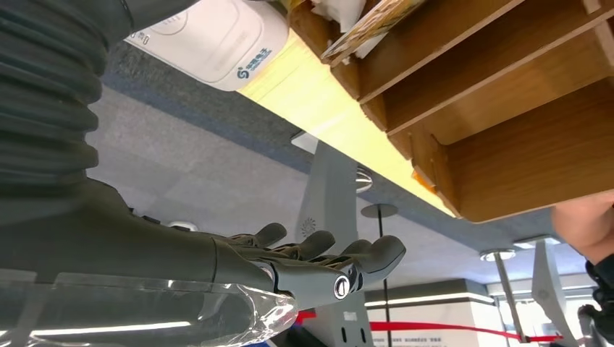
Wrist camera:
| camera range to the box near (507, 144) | 18.8 centimeters. |
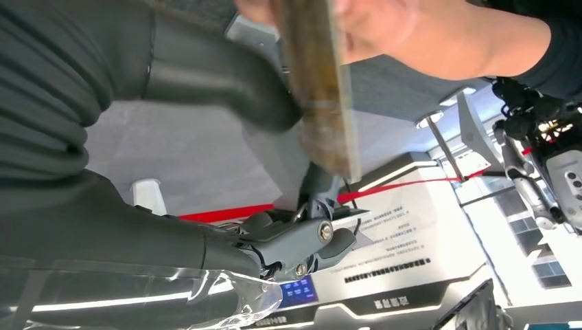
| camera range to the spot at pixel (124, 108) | 153.6 centimeters. |
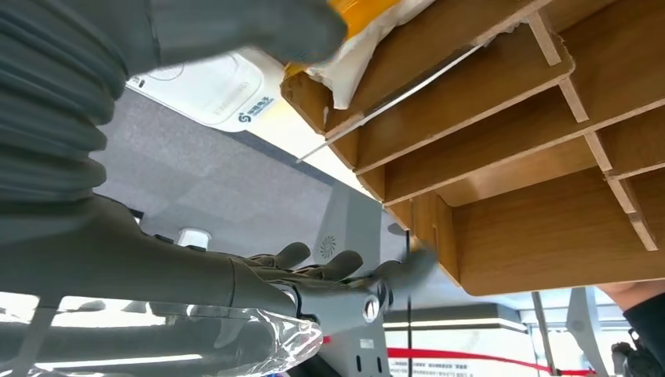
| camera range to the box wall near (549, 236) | 17.7 centimeters. |
